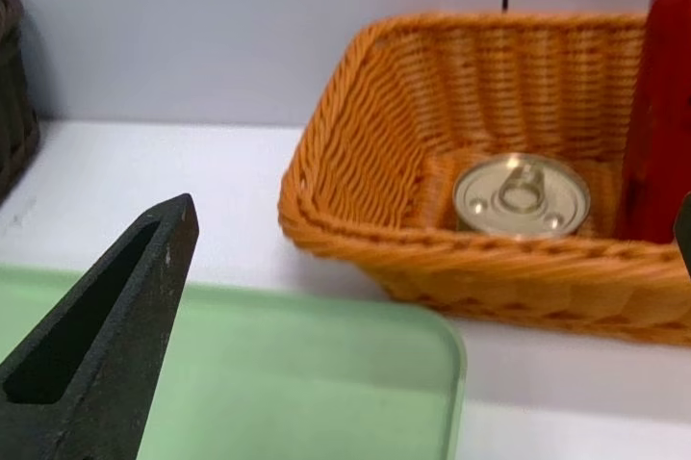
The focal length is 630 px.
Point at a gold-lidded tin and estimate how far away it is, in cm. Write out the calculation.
Pixel: (518, 194)
Edge pixels: (454, 186), (590, 204)
Apparent size = √((590 - 454)² + (204 - 186)²) = 137 px
True size ≈ 6.7 cm
Distance from the camera = focal length · true size / apparent size = 630 · 6.7 / 137 = 30.8 cm
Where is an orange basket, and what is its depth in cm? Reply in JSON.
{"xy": [458, 89], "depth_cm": 38.2}
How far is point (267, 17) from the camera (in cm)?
40.1
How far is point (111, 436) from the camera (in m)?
0.085
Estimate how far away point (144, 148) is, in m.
0.464
